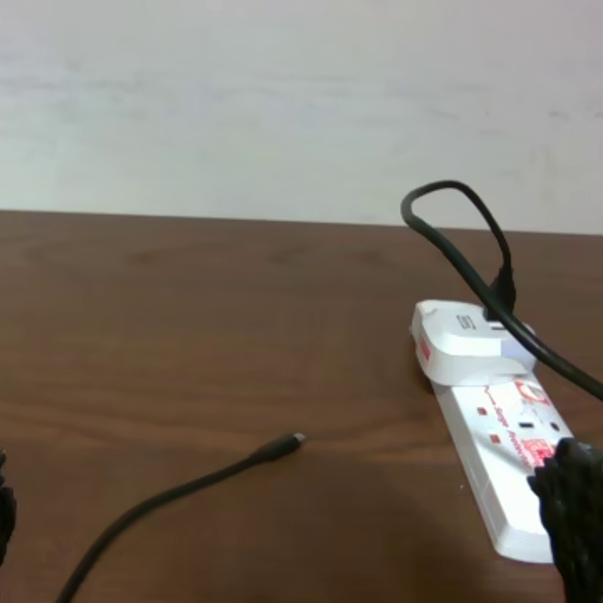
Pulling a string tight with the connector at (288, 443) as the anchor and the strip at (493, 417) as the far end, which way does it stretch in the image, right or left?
Right

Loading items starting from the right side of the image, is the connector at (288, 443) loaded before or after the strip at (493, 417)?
After

